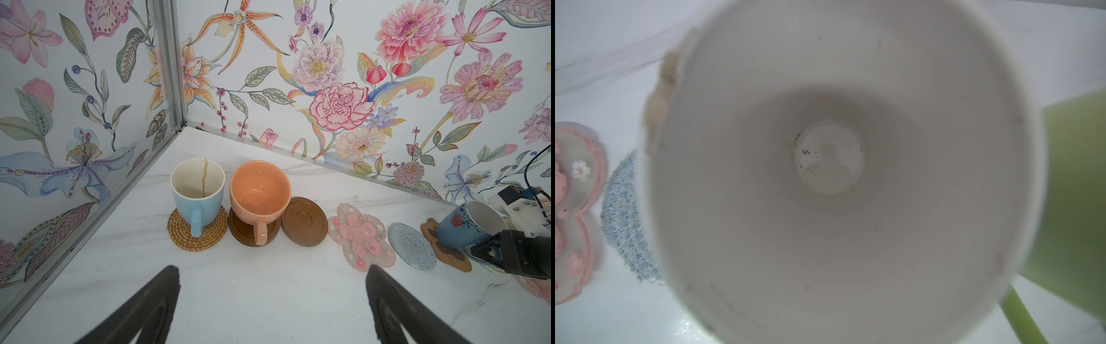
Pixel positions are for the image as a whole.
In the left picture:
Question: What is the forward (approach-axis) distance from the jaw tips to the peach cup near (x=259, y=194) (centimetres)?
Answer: Still 29.9 centimetres.

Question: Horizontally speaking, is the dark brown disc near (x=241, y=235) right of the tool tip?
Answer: No.

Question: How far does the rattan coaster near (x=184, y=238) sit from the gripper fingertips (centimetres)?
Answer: roughly 30.3 centimetres

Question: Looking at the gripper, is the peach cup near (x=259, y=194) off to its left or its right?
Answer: Easy: left.

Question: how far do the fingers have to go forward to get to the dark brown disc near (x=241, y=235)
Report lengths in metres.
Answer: Roughly 0.214 metres ahead of the tips.

